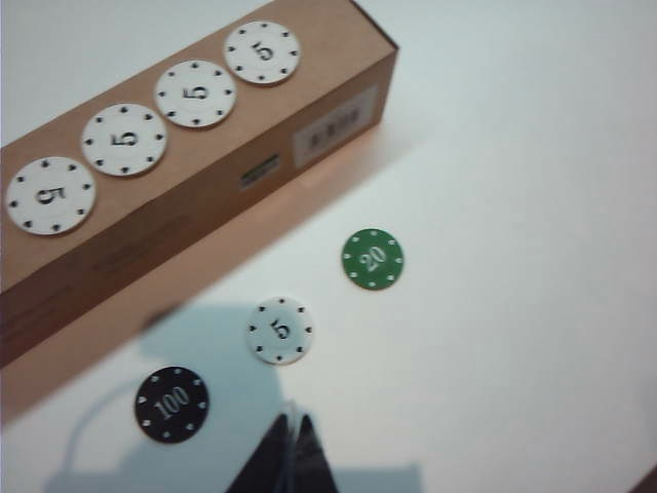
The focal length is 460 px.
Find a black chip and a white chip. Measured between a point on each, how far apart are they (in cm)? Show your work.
Black chip: pixel (171, 406), depth ≈ 25.4 cm
White chip: pixel (279, 329), depth ≈ 26.9 cm
Offset across the image ≈ 6.8 cm
Depth offset = 26.9 − 25.4 = 1.5 cm
Straight-line distance = √(offset across the image² + depth offset²) = √(6.8² + 1.5²) = 7.0 cm
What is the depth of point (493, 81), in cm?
33.1
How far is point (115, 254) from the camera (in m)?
0.234
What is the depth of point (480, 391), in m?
0.268
